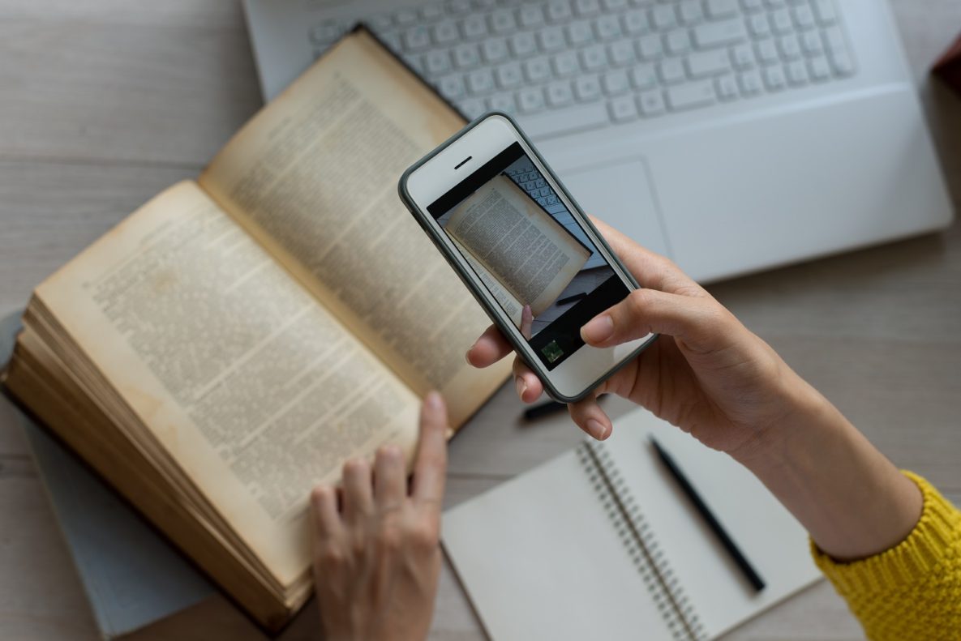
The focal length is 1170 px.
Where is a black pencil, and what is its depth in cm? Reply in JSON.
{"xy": [710, 517], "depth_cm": 71.4}
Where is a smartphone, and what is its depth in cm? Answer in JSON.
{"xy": [523, 250], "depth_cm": 57.8}
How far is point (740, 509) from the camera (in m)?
0.72
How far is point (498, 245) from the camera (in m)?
0.57
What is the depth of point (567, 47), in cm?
72.3
